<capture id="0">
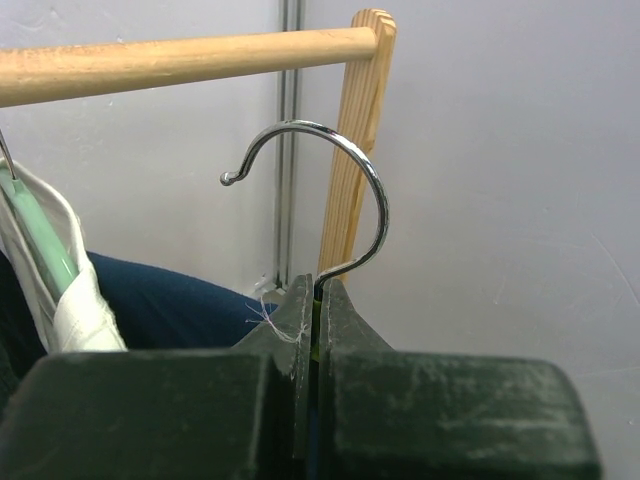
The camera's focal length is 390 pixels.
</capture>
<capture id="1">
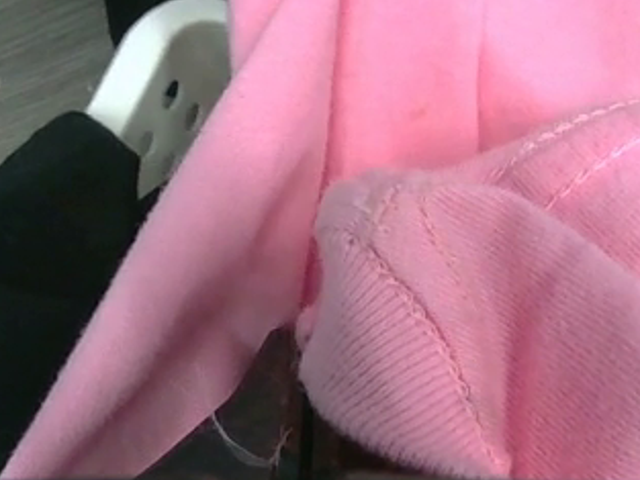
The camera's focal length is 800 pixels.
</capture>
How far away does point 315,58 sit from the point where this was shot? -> 5.5 inches
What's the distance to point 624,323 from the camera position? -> 4.5 inches
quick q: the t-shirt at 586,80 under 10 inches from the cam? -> yep
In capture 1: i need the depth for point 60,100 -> 11.4 inches
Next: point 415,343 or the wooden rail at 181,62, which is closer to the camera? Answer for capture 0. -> the wooden rail at 181,62
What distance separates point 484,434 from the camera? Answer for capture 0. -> 1.2 inches
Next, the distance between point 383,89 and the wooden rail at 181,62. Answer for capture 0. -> 8.2 inches
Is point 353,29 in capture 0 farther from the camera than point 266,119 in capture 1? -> yep
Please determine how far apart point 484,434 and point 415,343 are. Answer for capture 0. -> 30.1 inches
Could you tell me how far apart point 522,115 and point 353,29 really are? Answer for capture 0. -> 9.9 inches
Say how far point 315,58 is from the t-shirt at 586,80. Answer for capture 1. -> 2.6 inches
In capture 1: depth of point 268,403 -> 4.2 inches
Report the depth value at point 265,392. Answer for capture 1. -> 4.4 inches
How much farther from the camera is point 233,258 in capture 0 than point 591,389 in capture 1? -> 26.8 inches
